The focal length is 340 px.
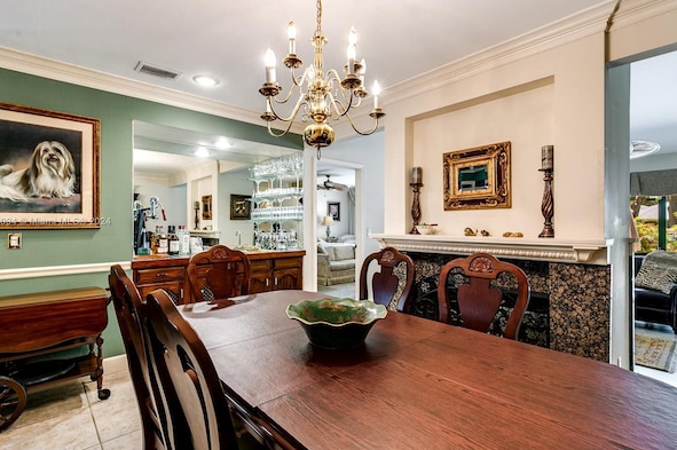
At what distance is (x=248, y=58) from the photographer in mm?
2659

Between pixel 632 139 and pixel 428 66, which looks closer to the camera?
pixel 428 66

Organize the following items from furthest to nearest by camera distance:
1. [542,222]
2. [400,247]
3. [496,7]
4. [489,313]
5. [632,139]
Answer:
1. [632,139]
2. [400,247]
3. [542,222]
4. [496,7]
5. [489,313]

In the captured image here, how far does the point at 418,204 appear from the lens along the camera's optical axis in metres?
3.29

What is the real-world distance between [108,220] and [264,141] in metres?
1.81

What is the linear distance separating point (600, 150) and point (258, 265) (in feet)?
10.4

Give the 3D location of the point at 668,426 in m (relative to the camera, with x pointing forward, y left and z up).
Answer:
(0.83, -0.77, -0.47)

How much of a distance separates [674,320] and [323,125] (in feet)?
16.1

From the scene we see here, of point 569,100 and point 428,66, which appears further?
point 428,66

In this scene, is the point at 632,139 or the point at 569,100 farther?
the point at 632,139

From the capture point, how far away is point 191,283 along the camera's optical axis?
2.31m

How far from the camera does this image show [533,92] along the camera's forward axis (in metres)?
2.62

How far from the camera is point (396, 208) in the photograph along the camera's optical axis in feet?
11.0

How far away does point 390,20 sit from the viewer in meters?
2.18

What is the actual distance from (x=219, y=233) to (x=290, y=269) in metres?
2.35

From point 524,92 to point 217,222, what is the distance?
4.95 meters

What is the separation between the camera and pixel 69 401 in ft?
8.01

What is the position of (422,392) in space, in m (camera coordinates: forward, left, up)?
(1.00, -0.24, -0.48)

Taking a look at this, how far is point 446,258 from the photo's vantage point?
305 cm

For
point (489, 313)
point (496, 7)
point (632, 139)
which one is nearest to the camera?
point (489, 313)

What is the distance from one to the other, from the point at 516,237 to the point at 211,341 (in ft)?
7.26

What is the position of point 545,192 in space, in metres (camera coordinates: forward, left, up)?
(2.45, -1.45, 0.23)

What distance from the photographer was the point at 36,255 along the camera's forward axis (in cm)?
263
